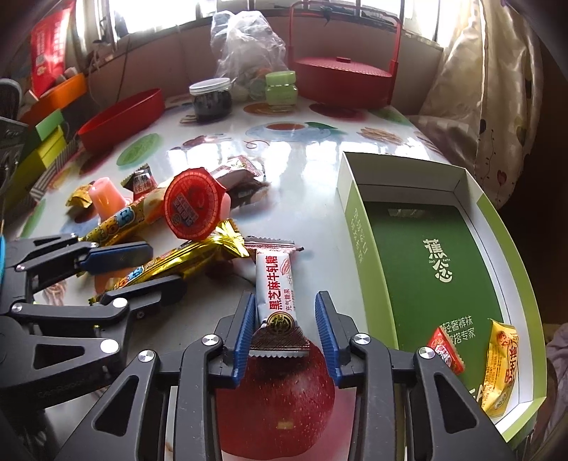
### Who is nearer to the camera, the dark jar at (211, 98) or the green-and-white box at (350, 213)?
the green-and-white box

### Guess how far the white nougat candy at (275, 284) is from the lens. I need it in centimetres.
11.9 centimetres

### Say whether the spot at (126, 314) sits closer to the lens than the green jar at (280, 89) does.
yes

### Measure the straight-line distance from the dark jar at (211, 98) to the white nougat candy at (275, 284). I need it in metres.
0.322 metres

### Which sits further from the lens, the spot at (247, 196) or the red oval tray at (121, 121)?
the red oval tray at (121, 121)

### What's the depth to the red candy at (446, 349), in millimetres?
96 millimetres

